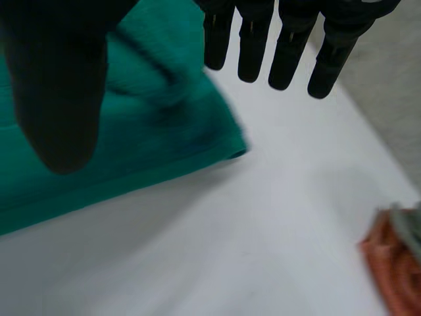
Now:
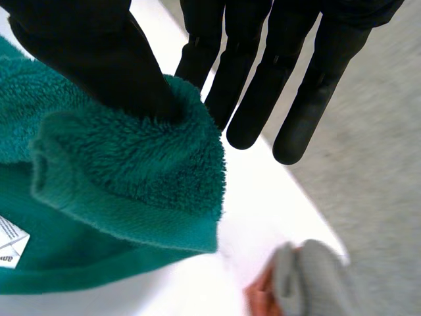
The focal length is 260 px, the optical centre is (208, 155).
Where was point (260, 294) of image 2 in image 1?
[380, 247]
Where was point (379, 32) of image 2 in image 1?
out of view
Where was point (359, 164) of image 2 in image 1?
out of view
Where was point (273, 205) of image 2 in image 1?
[367, 166]
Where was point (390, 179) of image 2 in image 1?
out of view
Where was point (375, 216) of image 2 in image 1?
out of view
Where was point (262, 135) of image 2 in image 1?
[346, 94]
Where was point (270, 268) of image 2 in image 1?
[379, 227]
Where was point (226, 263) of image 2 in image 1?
[339, 218]
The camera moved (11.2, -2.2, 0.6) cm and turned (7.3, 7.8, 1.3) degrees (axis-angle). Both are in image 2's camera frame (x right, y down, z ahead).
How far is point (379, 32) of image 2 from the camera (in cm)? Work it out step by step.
Match in image 1: out of view, so can't triangulate
Depth by eye ≈ 52.6 cm
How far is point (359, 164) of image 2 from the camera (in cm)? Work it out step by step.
Match in image 1: out of view, so can't triangulate
Depth by eye ≈ 60.4 cm
